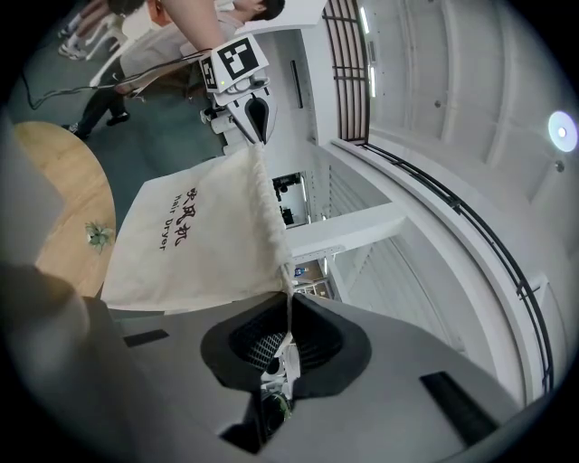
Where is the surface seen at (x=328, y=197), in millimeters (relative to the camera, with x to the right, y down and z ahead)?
(1040, -834, 3793)

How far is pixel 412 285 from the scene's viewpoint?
130.2 cm

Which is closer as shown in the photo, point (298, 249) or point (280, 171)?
point (298, 249)

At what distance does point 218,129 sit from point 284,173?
7.346 feet

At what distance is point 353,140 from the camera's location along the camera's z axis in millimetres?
2764

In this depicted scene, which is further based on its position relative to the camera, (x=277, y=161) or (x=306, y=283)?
(x=277, y=161)

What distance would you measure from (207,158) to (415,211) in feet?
11.173

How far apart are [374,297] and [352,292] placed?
1.355 m

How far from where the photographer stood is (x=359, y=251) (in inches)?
102.94

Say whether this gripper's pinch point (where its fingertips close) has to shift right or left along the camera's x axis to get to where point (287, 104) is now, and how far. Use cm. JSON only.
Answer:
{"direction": "left", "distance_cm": 11.7}

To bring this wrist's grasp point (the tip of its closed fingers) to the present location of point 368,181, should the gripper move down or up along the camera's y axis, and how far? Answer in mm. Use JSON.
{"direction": "up", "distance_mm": 598}

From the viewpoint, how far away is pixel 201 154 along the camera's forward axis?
7.091 feet

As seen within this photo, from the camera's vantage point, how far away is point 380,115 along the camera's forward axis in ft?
12.114

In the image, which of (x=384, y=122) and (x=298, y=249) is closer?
(x=298, y=249)

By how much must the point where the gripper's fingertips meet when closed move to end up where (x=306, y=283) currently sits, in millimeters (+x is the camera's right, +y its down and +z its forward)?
(164, 579, 1360)

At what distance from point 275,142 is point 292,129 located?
1.898ft

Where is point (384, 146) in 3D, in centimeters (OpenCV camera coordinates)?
(289.9, -255.7, 350.9)

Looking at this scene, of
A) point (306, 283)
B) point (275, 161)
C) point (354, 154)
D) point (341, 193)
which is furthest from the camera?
point (275, 161)

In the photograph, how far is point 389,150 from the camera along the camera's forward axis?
3.399m

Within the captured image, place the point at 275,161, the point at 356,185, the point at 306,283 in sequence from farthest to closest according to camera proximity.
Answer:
1. the point at 275,161
2. the point at 356,185
3. the point at 306,283

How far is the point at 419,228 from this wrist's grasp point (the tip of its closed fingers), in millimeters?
1322

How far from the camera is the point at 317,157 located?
363.2cm

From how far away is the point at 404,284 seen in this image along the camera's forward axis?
145.7cm

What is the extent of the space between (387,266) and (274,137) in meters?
3.892

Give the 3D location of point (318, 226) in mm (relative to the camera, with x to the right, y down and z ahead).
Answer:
(223, -3, 1135)

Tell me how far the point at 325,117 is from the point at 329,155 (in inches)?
33.05

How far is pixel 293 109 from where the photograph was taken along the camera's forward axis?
2874 millimetres
